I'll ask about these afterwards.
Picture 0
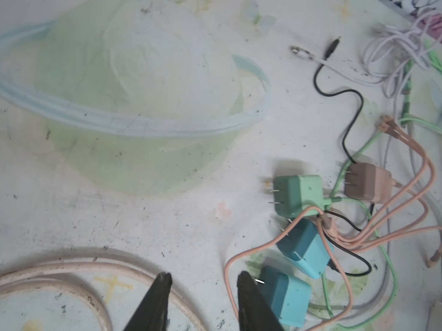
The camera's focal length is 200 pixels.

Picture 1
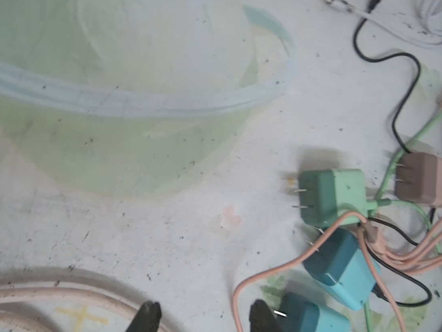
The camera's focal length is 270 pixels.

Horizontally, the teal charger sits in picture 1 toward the right.
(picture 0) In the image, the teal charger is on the right.
